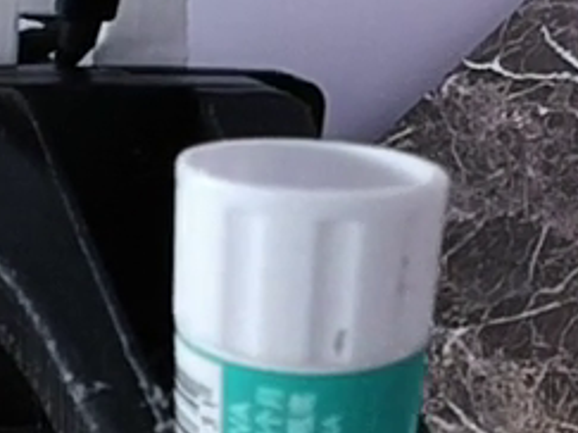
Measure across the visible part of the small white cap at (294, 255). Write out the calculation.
Real size ≈ 2.1 cm
Edges: (177, 253), (439, 258)
Apparent size = √((439 - 177)² + (258 - 253)²) = 262 px
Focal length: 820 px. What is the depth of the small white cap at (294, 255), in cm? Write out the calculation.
Depth = focal length × real size / apparent size = 820 × 2.1 / 262 = 6.6 cm
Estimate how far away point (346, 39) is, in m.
0.625
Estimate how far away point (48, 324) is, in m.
0.080
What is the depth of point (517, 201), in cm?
47.3
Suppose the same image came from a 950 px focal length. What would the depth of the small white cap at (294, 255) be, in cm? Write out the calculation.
Depth = focal length × real size / apparent size = 950 × 2.1 / 262 = 7.6 cm
